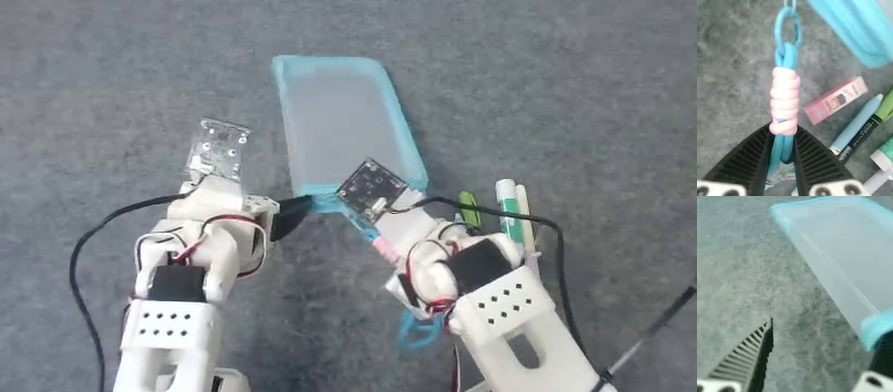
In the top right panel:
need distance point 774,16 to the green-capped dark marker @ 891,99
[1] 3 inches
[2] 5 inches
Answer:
2
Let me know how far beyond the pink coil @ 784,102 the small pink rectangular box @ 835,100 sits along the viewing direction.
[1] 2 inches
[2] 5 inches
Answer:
1
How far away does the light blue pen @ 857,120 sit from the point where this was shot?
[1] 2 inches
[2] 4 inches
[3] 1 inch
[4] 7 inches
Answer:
4
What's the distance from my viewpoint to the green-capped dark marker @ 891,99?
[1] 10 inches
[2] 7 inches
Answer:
2
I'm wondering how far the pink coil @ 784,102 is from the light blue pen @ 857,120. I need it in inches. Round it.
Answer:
4 inches
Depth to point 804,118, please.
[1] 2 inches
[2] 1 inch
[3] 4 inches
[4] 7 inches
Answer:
4
